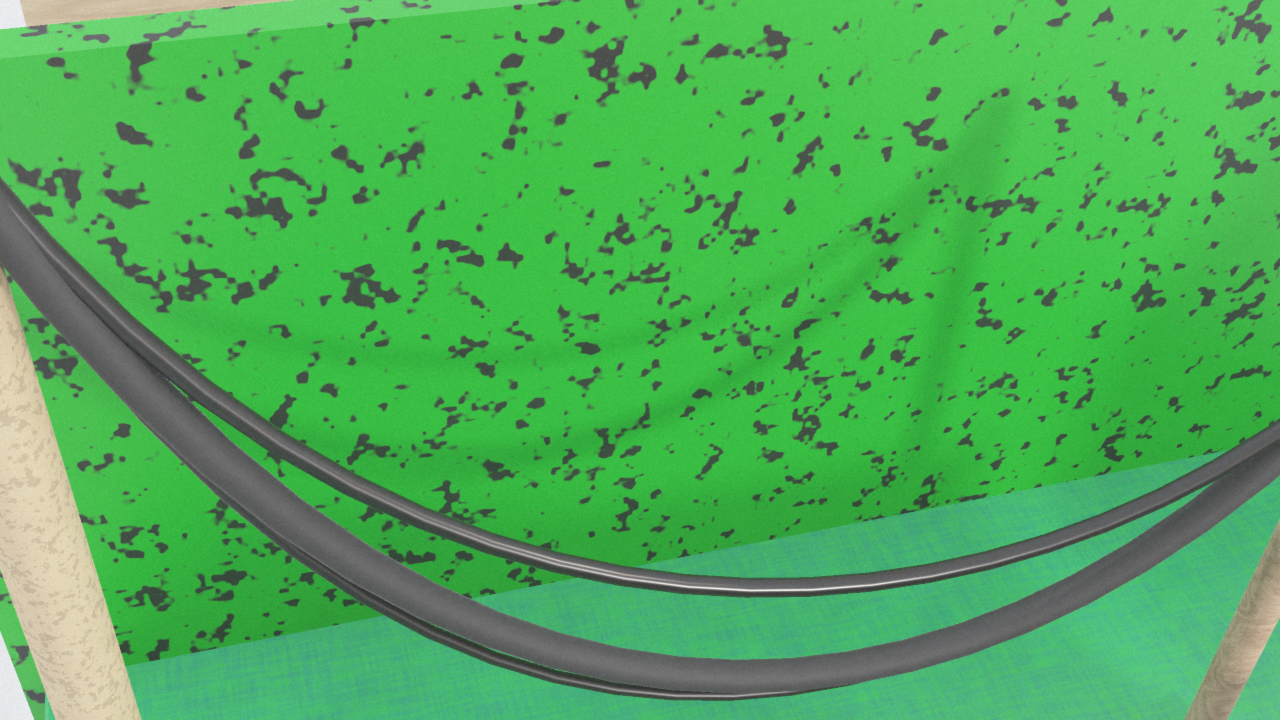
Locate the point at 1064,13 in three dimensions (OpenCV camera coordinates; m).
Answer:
(0.173, -0.141, 0.611)

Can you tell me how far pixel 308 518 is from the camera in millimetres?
429

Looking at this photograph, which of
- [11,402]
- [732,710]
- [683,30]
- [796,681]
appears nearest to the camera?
[11,402]

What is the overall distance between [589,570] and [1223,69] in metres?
0.380

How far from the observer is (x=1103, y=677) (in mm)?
725

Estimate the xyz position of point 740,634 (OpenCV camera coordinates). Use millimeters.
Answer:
(49, 134, 736)

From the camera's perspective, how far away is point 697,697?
0.530 metres

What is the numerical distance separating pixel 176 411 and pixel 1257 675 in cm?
55.8

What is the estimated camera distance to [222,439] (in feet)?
1.330

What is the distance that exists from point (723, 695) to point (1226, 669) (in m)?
0.208

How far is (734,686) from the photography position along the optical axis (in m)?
0.524

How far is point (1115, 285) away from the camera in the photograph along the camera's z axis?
0.729 meters

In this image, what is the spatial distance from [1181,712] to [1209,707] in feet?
0.375

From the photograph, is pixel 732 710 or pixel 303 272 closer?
pixel 303 272

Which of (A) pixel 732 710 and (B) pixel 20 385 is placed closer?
(B) pixel 20 385

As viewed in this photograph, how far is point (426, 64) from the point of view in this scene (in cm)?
54.4

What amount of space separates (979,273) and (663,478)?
178mm

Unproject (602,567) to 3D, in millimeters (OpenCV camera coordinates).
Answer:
(-12, 65, 473)

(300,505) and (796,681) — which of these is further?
(796,681)

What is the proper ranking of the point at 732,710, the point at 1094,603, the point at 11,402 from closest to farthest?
the point at 11,402 < the point at 732,710 < the point at 1094,603

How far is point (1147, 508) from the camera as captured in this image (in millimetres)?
510

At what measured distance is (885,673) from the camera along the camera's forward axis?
53.7 centimetres

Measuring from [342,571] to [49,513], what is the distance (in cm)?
8.5
